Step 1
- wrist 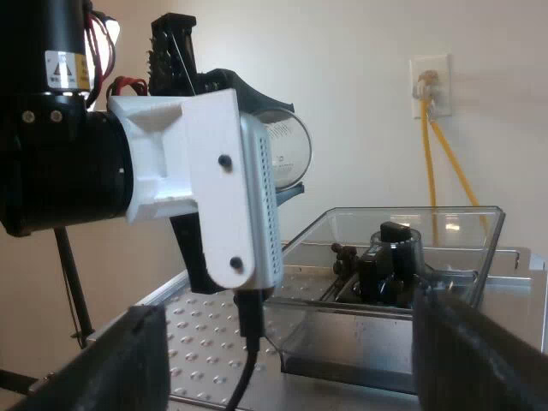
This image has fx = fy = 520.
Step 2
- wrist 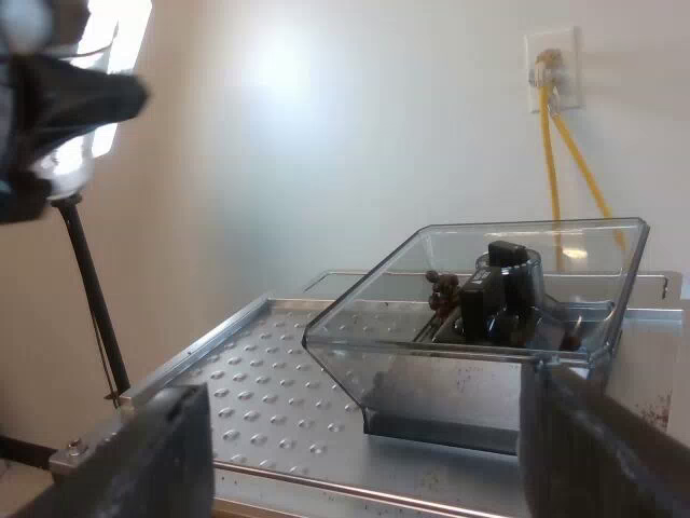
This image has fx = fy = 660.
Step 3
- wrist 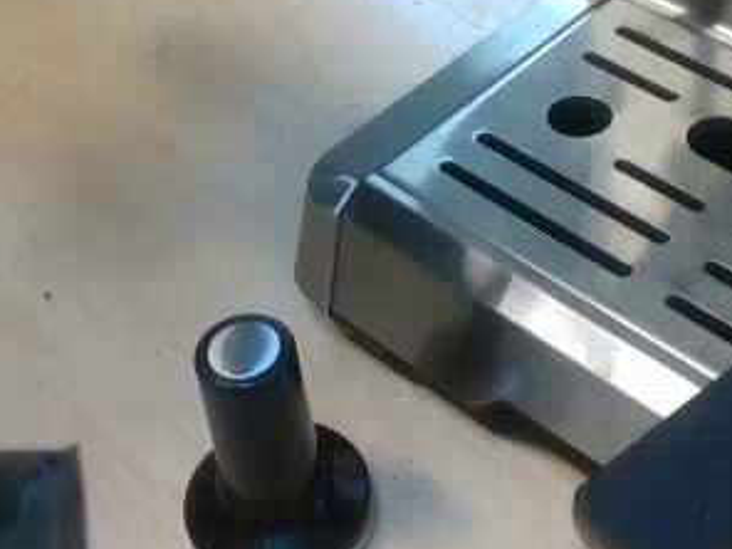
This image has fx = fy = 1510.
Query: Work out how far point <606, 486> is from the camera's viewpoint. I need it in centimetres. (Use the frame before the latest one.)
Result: Around 8.6 cm.
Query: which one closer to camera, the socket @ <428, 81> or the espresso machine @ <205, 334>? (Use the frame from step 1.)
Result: The espresso machine.
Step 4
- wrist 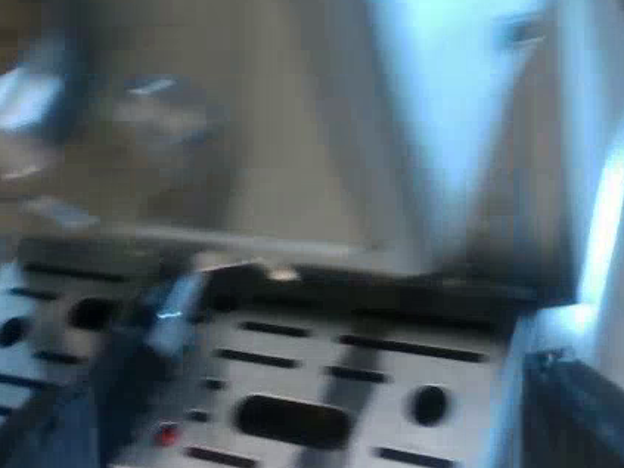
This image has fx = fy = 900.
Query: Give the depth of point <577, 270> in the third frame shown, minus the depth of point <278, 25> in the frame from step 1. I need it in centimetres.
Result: -79.1 cm.
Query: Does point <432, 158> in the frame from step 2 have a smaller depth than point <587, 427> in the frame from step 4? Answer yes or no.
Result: No.
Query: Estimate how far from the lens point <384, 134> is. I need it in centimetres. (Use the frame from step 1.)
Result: Around 112.8 cm.
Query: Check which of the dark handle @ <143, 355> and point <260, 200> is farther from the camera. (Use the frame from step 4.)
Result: The dark handle @ <143, 355>.
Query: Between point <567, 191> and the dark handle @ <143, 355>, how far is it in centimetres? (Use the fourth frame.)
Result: Around 16.4 cm.
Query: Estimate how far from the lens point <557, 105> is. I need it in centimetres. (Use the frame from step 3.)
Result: Around 43.8 cm.
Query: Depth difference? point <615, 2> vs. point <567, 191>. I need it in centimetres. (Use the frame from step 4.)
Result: Around 6.0 cm.
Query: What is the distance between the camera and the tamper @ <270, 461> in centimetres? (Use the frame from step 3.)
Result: Around 37.7 cm.
